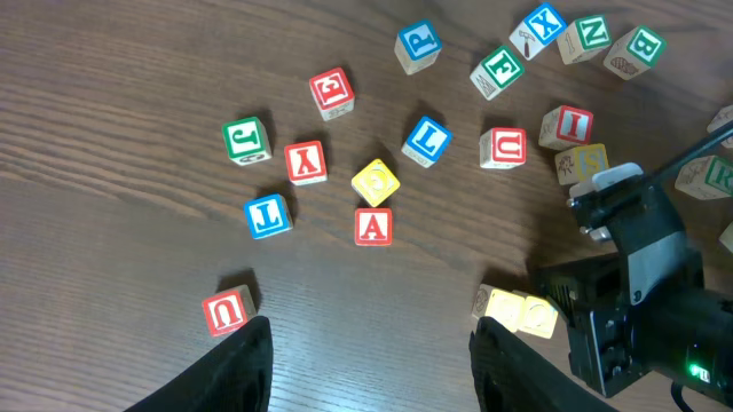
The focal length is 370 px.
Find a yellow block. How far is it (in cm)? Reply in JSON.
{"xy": [375, 183], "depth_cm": 30.9}
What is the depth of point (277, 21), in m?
0.342
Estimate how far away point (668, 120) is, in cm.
36.1
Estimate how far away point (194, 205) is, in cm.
32.7
